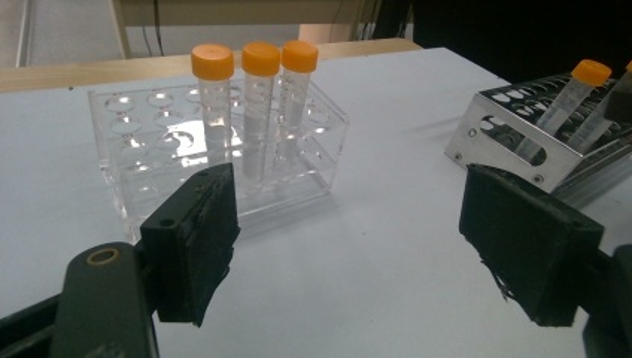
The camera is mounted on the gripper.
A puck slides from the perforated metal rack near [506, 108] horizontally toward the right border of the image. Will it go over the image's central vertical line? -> no
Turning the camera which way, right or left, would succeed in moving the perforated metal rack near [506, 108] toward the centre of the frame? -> right
